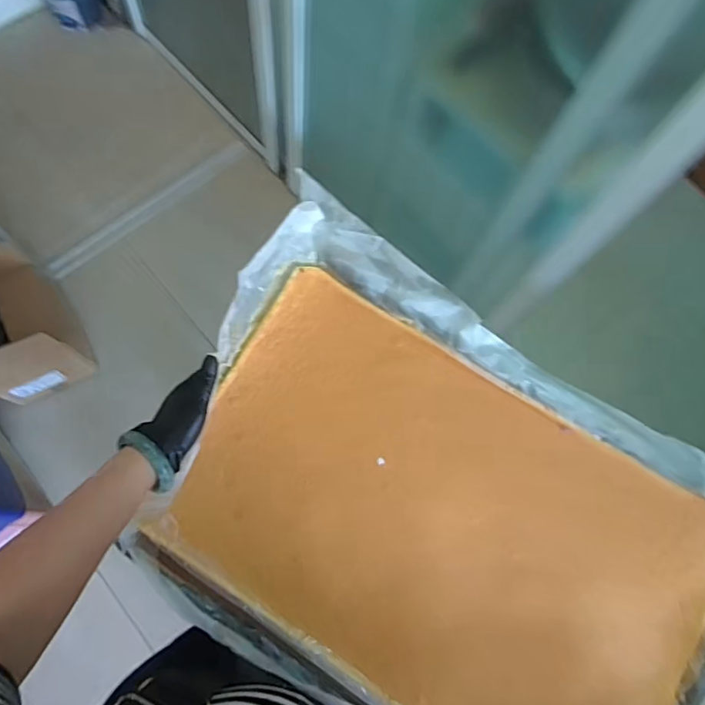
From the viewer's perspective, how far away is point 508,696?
536 mm

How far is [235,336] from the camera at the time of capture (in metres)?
0.558

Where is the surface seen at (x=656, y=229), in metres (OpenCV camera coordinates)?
(0.895, -0.364, 1.637)

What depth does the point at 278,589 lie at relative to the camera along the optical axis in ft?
1.766

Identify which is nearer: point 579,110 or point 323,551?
point 323,551

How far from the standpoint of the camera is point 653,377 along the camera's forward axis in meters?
1.670

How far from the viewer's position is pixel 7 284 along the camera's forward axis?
49.66 inches

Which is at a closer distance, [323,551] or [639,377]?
[323,551]

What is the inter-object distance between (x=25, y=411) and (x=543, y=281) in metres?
1.350

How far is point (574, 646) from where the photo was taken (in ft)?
1.824

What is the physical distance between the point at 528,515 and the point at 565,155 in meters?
0.592

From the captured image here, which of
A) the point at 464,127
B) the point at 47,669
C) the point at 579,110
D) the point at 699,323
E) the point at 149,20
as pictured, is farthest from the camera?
the point at 149,20

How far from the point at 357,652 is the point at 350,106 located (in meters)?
1.106

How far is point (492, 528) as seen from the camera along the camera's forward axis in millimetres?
575

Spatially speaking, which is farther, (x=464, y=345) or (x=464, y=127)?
(x=464, y=127)

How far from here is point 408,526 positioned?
0.559 m

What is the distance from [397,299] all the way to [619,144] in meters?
0.439

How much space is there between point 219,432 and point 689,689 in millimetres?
543

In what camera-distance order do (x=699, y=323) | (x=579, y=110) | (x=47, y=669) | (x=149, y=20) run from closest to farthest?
(x=579, y=110)
(x=47, y=669)
(x=699, y=323)
(x=149, y=20)

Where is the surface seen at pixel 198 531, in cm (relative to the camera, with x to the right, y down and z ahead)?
(-16.5, 18.9, 53.9)

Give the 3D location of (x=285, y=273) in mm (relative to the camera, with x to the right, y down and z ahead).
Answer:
(-79, -90, 594)

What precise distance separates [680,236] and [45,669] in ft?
6.618

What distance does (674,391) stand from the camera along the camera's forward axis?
1629mm
